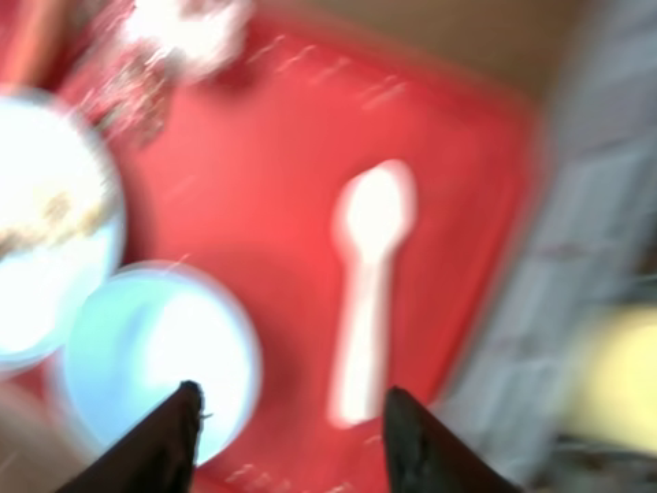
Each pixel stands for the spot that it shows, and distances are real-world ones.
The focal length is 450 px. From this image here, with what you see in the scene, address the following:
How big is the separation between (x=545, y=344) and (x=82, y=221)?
0.283 meters

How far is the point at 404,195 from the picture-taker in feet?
0.939

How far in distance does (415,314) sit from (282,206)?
10.9cm

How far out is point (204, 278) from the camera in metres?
0.292

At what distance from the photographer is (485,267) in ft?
0.901

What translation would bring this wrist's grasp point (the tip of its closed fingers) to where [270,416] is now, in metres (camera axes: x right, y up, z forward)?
(-0.030, -0.077, 0.195)

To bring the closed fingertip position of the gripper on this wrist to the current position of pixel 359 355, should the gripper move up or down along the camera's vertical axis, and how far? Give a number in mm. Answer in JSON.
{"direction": "down", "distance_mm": 33}

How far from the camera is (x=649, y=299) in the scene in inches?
7.65

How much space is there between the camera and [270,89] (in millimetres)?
291

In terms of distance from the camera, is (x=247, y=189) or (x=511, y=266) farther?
(x=247, y=189)

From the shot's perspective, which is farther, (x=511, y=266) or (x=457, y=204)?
(x=457, y=204)

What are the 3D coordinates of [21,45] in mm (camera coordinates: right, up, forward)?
(-202, 132, 273)

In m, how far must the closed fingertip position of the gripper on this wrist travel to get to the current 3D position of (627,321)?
0.160

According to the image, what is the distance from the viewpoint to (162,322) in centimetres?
28.8

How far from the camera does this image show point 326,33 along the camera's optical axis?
0.292m

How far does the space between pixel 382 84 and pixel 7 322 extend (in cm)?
30.2

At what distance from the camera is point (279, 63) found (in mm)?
290

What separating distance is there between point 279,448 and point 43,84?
0.961 feet

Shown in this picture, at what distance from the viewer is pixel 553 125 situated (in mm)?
271

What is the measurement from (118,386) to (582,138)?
0.306 m

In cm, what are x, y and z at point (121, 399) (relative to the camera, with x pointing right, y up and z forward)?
(-13.6, -10.0, 27.9)

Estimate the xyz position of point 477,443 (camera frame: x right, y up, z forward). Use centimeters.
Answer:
(7.1, -9.5, 22.0)

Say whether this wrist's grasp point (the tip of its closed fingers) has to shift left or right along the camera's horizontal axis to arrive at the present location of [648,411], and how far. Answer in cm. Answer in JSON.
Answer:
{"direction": "right", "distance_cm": 13.0}

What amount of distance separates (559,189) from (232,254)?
0.631ft

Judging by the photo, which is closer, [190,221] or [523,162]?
[523,162]
